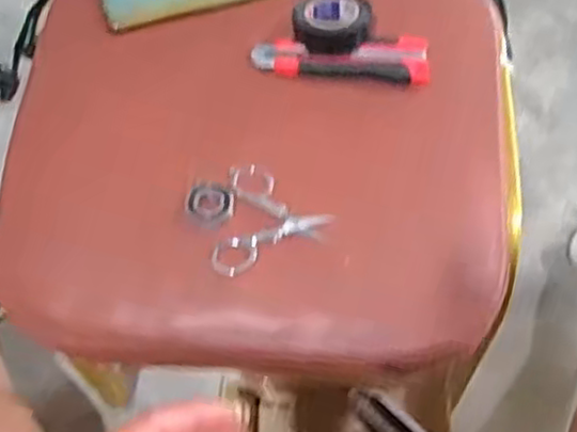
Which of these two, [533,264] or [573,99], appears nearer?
[533,264]

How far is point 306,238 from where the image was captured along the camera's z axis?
53.0 centimetres

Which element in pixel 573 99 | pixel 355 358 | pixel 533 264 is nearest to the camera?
pixel 355 358

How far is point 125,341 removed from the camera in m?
0.52

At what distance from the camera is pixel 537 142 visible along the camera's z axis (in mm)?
1056

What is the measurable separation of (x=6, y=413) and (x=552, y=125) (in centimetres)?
81.9

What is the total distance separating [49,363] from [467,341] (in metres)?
0.58

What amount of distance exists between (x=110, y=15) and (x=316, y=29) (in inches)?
6.77

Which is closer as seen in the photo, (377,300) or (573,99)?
(377,300)

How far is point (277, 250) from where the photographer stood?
0.53 meters

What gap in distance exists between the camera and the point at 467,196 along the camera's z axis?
1.769 ft

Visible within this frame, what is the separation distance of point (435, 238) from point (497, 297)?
6.1cm

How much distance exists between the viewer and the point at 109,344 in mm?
518

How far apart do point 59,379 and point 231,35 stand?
20.14 inches

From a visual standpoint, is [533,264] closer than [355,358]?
No

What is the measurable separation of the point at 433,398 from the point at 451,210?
28.6 cm

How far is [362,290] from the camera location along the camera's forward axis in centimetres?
51.5

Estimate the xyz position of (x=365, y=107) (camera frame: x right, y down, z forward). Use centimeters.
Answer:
(6.2, -8.7, 57.3)

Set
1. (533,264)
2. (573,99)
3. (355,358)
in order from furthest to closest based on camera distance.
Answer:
(573,99) → (533,264) → (355,358)

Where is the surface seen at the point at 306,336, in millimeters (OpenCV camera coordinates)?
(13, 81, 498)

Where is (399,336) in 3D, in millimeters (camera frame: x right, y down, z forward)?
(76, 82, 494)

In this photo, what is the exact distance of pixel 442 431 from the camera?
73.9 centimetres

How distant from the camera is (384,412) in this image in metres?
0.36
